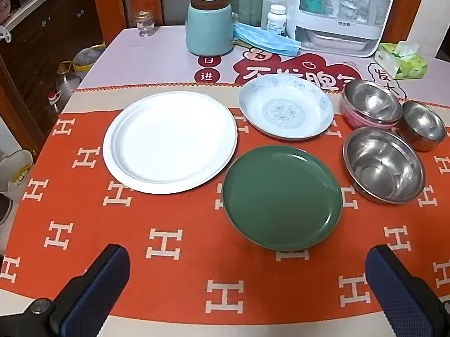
Which direction, left or right, would you tug the large steel bowl seen at column 383, row 165 to get it nearer the middle of the image?
left
A puck slides from the small steel bowl seen at column 423, row 124 horizontally toward the left border of the image. Will it go over the image's central vertical line?
yes
